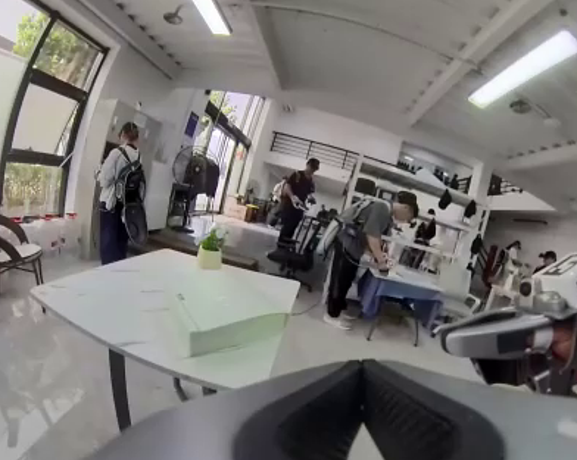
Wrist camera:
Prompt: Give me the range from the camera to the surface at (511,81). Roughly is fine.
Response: 3 feet

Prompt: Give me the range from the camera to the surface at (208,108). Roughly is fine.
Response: 17 feet

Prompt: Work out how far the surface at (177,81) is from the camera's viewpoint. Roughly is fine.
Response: 11 feet

